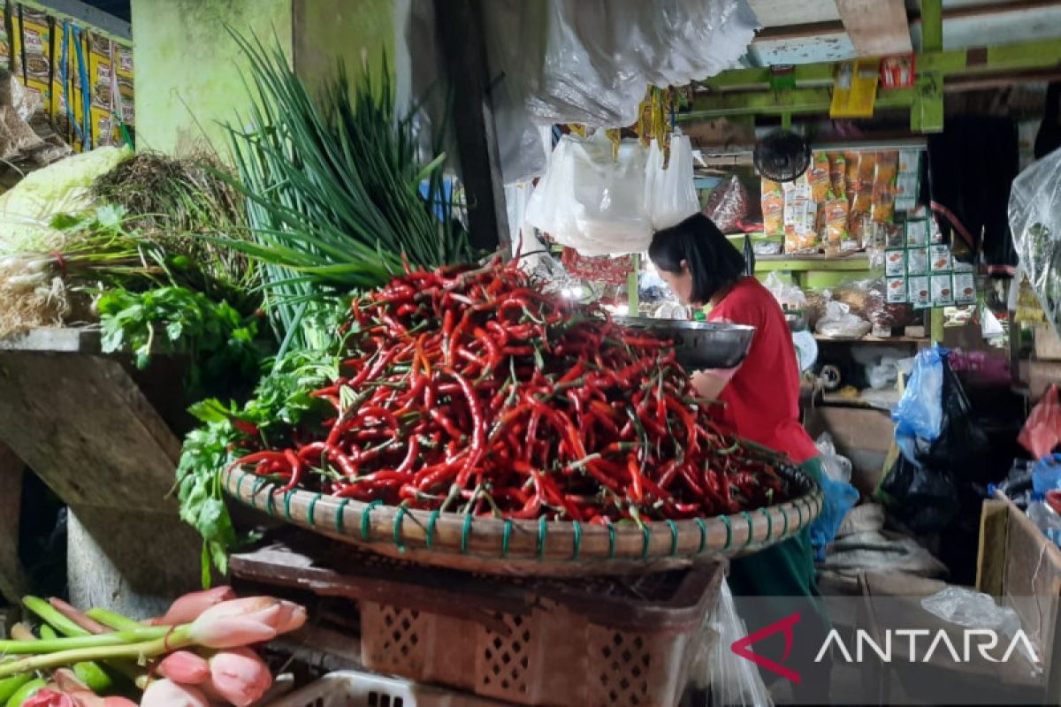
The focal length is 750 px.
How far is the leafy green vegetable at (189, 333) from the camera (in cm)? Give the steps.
Edges: (95, 301), (260, 374)
Actual size ≈ 37.2 cm
Apparent size = √((260 - 95)² + (374 - 301)²) = 180 px
Distance from the camera = focal length × actual size / apparent size = 750 × 37.2 / 180 = 155.0 cm
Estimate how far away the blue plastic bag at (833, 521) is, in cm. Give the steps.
Edges: (837, 479), (820, 561)
Actual size ≈ 32.9 cm
Apparent size = √((837 - 820)² + (561 - 479)²) = 84 px
Distance from the camera = focal length × actual size / apparent size = 750 × 32.9 / 84 = 293.8 cm
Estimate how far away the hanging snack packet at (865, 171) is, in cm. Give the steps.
Edges: (868, 152), (864, 193)
Actual size ≈ 35.4 cm
Apparent size = √((868 - 864)² + (193 - 152)²) = 41 px
Distance from the camera = focal length × actual size / apparent size = 750 × 35.4 / 41 = 647.6 cm
